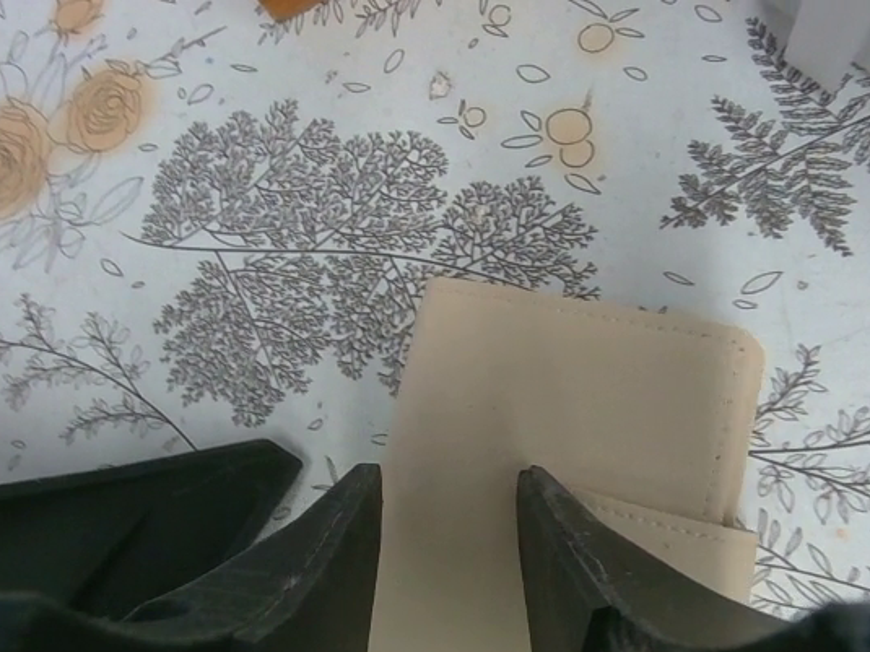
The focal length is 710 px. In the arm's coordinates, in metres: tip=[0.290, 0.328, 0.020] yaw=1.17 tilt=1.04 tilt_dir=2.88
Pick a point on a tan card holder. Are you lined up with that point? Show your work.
Tan card holder: at (602, 391)
Where the gripper would land if lowered vertically: (462, 485)
Gap right in the picture ≈ 0.032 m
Gap up in the picture ≈ 0.020 m
Picture right, in the arm's axes = (cos(yaw), sin(yaw)) = (cos(1.17), sin(1.17)) = (0.390, 0.921)
Picture up, in the arm's axes = (-sin(yaw), cos(yaw)) = (-0.921, 0.390)
Move = gap right · picture right + gap up · picture up = 0.032 · (0.390, 0.921) + 0.020 · (-0.921, 0.390) = (-0.006, 0.037) m
Target = tip + move = (0.290, 0.328) + (-0.006, 0.037) = (0.284, 0.365) m
Distance to move = √((-0.006)² + 0.037²) = 0.037 m
Lined up (within 0.02 m)? 0.037 ≥ 0.02, so no
